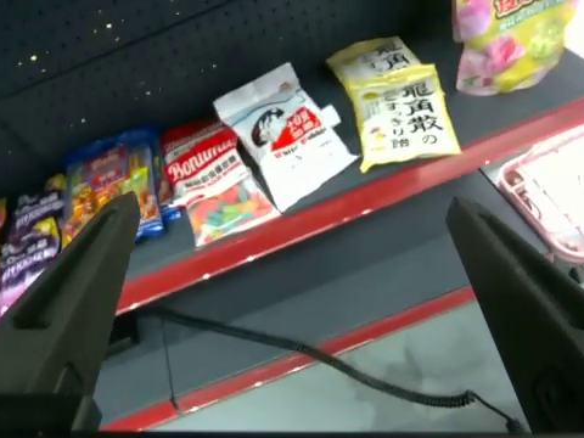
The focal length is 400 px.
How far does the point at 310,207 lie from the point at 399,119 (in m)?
0.184

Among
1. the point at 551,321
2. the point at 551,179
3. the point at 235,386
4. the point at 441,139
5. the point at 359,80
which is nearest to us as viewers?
the point at 551,321

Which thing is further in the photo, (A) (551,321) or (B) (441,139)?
(B) (441,139)

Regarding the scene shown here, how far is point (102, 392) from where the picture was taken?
870 mm

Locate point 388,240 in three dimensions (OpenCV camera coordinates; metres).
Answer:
(0.226, 0.052, 0.957)

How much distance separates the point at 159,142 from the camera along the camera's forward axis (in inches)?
27.62

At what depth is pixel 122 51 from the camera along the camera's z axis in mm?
610

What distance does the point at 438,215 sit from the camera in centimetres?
97.2

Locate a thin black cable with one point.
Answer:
[364, 380]

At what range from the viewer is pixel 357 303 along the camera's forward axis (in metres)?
0.888

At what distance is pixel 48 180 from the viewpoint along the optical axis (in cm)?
67.9

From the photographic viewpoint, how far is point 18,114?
24.46 inches

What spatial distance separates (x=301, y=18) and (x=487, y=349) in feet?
2.557

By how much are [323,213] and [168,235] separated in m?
0.228

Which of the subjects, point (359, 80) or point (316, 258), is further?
point (316, 258)

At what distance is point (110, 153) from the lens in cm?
66.2

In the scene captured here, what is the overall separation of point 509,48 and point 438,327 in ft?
1.989

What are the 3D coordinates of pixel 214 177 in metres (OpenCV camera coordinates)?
(-0.113, -0.061, 0.586)
